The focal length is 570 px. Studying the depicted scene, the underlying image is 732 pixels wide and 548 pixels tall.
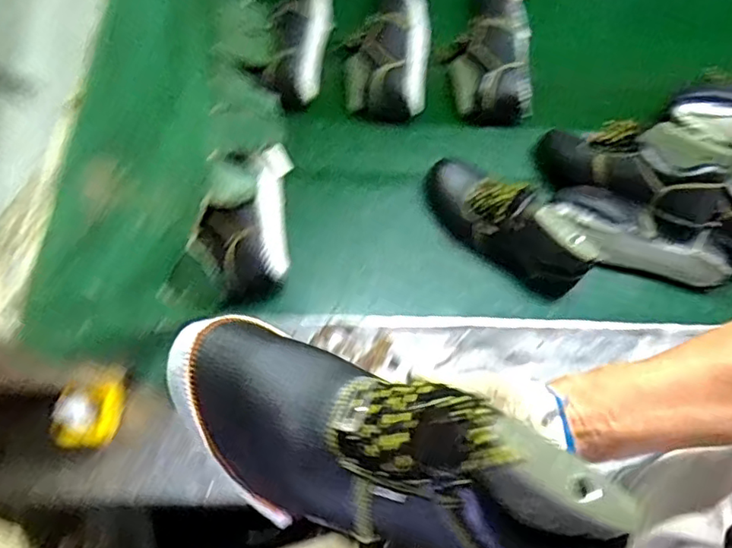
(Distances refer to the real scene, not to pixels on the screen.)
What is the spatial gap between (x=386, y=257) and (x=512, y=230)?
198 mm

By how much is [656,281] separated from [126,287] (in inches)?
29.52

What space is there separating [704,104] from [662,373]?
66.3 centimetres

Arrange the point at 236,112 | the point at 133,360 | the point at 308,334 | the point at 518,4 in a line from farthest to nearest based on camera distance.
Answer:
the point at 518,4, the point at 236,112, the point at 308,334, the point at 133,360

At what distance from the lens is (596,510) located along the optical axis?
333mm

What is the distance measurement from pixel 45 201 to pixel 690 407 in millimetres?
562

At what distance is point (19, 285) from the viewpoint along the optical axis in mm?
497

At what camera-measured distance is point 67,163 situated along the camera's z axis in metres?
0.555

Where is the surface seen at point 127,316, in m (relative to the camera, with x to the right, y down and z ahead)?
(-0.265, 0.048, 0.645)

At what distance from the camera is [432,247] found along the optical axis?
2.937 ft

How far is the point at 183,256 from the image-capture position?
0.745 m

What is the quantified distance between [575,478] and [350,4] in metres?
1.035

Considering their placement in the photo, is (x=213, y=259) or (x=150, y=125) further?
(x=213, y=259)

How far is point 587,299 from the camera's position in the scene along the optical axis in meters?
0.881

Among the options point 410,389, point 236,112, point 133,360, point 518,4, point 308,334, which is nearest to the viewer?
point 410,389

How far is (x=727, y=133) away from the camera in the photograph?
0.936 meters

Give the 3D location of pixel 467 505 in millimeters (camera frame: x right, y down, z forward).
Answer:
(62, 141, 349)

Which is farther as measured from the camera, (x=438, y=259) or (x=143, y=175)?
(x=438, y=259)

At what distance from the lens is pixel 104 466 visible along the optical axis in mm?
687

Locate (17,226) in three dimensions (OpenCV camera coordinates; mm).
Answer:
(-299, -41, 499)

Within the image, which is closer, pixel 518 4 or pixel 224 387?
pixel 224 387

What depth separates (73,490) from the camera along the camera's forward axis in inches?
28.81

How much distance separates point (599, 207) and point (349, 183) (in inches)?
14.91
